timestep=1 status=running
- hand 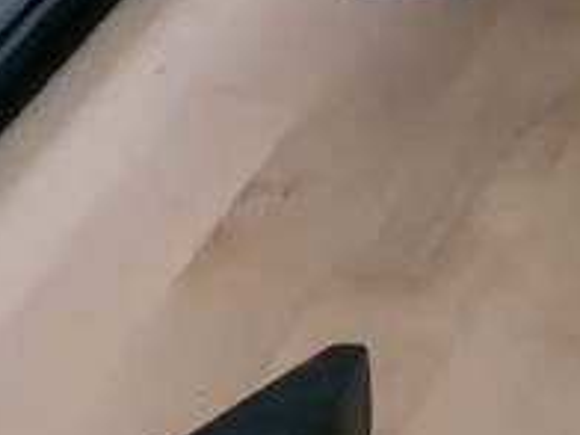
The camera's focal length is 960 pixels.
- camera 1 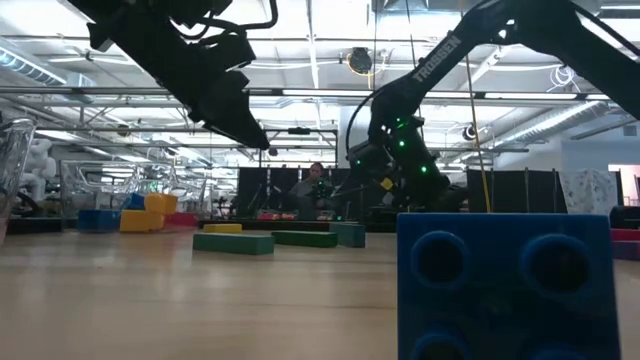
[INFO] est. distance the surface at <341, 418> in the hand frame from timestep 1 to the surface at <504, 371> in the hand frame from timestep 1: 161 millimeters
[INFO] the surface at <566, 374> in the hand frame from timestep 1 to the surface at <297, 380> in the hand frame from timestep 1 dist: 156 millimeters
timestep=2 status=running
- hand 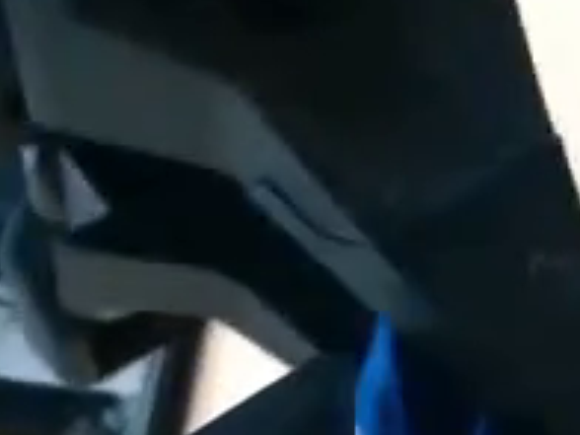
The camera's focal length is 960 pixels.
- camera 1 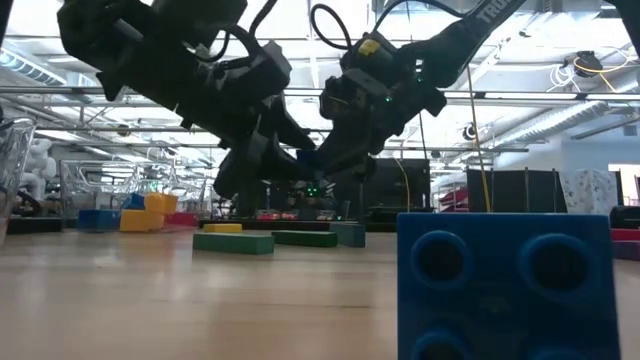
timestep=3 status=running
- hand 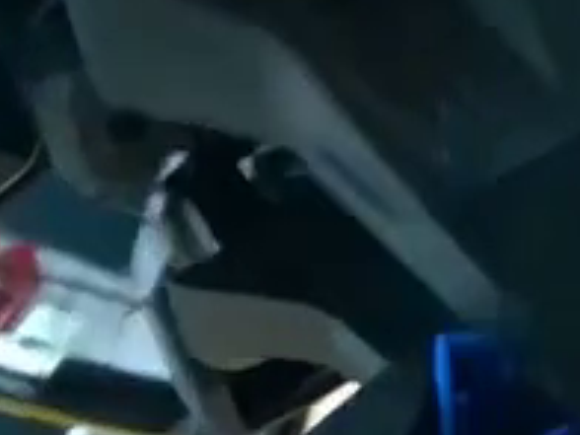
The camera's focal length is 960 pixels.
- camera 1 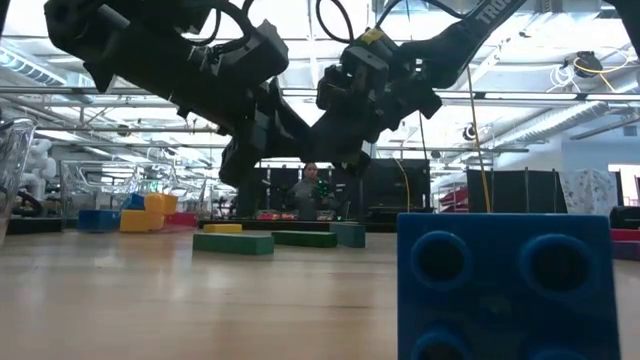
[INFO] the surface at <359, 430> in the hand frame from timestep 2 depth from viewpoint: 110 millimeters
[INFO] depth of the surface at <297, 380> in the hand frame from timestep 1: 98 millimeters
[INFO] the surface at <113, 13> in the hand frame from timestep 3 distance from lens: 102 millimeters
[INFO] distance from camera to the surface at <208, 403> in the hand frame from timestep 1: 278 millimeters
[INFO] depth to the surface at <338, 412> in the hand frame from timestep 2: 92 millimeters
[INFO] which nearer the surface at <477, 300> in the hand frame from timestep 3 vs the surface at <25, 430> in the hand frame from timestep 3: The surface at <477, 300> in the hand frame from timestep 3
